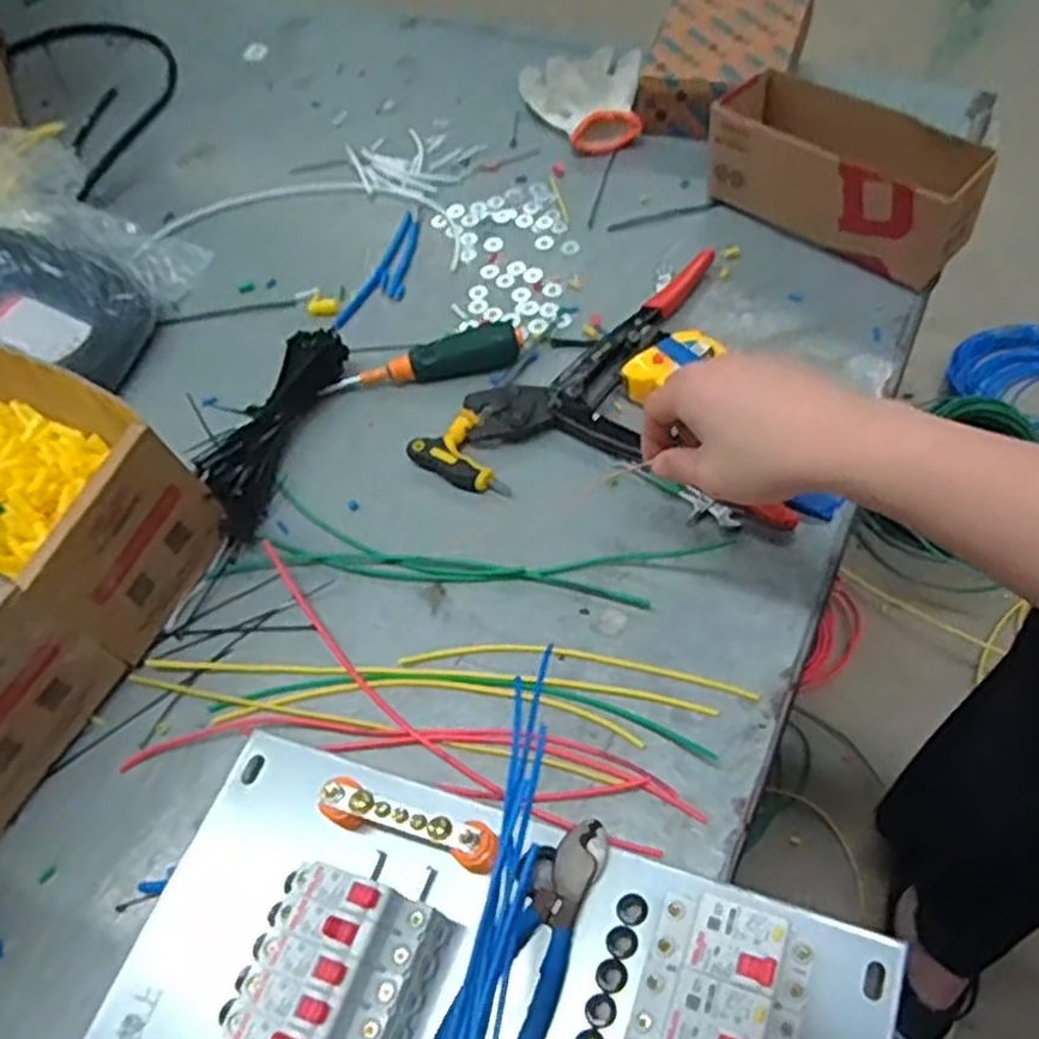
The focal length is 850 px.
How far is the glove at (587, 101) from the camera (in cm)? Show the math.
Opposite edges: (518, 88), (638, 88)
Actual size: about 12.2 cm
Apparent size = 638 - 518 = 120 px
Depth = focal length * actual size / apparent size = 850 * 12.2 / 120 = 86.4 cm
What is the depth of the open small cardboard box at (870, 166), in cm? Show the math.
Opposite edges: (709, 122), (975, 225)
Actual size: about 24.1 cm
Apparent size = sqrt((975 - 709)^2 + (225 - 122)^2) = 285 px
Depth = focal length * actual size / apparent size = 850 * 24.1 / 285 = 71.9 cm
